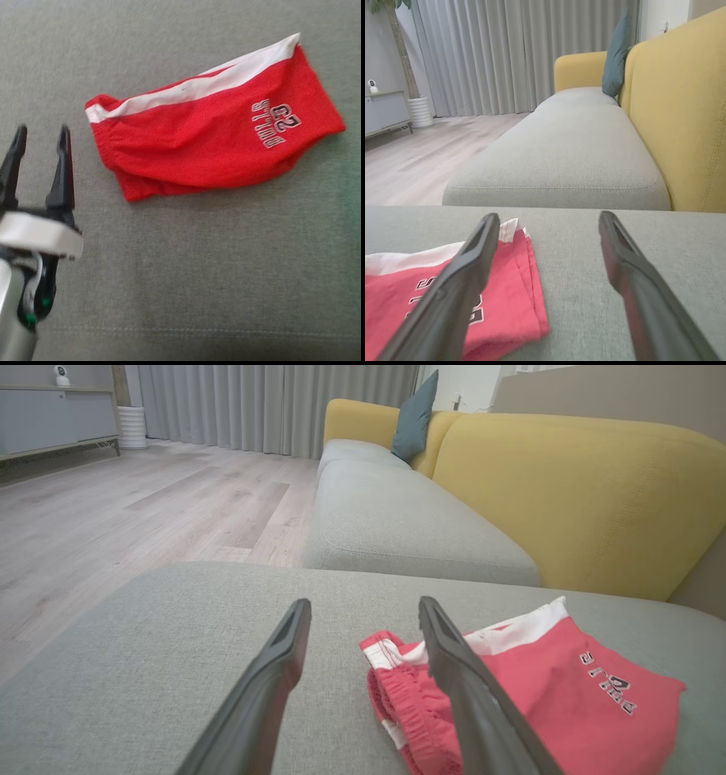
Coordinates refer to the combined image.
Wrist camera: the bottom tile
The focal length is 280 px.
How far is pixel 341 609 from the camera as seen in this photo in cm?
32.5

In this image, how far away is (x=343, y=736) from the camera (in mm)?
198

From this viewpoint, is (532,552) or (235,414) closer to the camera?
(532,552)

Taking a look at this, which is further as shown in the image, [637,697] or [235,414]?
[235,414]

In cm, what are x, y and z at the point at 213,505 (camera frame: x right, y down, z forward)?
(-86.6, -44.4, 158.8)

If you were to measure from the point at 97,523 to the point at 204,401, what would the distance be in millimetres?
2631

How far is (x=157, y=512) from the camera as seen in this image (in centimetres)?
139.3

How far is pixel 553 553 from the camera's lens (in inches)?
26.67

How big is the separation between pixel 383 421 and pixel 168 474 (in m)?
1.810

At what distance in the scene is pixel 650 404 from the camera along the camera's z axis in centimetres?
73.1

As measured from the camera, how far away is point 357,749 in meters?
0.192

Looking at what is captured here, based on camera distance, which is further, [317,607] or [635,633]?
[635,633]

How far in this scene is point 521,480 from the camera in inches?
32.14

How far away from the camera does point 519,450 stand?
850mm

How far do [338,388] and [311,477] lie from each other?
4.479ft

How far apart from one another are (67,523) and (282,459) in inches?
91.32

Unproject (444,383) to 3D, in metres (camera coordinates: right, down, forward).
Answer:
(0.689, -1.675, 2.285)
